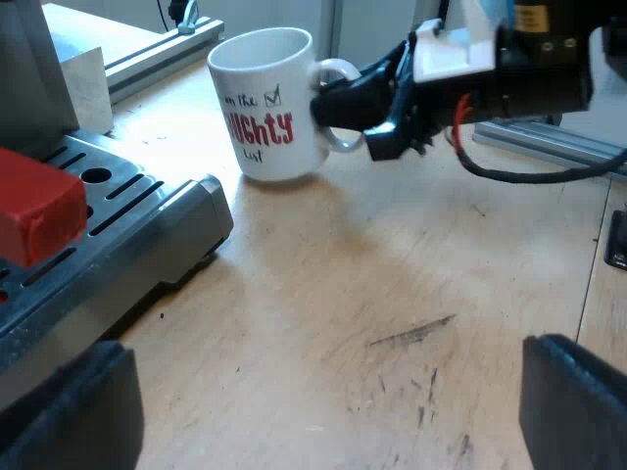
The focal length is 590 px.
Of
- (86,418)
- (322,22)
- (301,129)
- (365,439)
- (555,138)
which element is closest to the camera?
(86,418)

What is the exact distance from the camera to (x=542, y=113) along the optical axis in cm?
36.1

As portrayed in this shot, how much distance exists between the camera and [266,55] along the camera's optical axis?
0.488 metres

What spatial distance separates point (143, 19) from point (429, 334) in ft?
3.906

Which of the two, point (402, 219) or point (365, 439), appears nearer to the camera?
point (365, 439)

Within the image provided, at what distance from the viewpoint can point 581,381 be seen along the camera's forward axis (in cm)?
10.1

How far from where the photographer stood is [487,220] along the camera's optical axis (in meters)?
0.487

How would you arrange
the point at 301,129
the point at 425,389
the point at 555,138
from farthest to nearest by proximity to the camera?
1. the point at 555,138
2. the point at 301,129
3. the point at 425,389

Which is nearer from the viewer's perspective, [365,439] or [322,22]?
[365,439]

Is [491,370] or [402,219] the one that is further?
[402,219]

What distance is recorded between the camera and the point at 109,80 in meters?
0.567

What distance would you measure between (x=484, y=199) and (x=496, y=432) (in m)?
0.236

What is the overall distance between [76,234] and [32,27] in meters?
0.294

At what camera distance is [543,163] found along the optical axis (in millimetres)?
568

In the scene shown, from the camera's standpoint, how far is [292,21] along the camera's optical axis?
139.2 centimetres

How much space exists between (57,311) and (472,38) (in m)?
0.275

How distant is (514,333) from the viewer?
1.277ft

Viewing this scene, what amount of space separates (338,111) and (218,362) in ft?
0.649

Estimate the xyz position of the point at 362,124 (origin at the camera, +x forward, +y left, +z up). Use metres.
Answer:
(0.424, -0.030, 0.089)

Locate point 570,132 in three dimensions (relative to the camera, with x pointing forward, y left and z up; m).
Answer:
(0.583, -0.242, 0.114)

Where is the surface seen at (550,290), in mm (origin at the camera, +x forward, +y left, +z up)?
(426, -163, -29)

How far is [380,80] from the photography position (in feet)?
1.312
